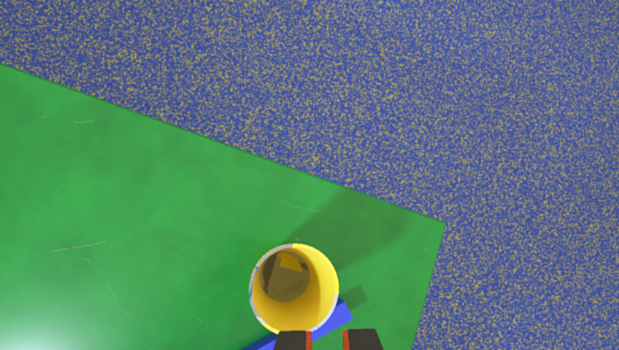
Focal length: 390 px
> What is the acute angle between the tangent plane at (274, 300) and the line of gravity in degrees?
9
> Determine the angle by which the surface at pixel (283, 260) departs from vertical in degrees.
90
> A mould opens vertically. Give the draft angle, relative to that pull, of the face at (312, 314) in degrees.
5
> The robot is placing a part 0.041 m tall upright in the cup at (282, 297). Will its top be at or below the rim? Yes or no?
yes
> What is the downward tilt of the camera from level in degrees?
79
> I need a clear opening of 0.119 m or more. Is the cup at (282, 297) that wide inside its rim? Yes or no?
no
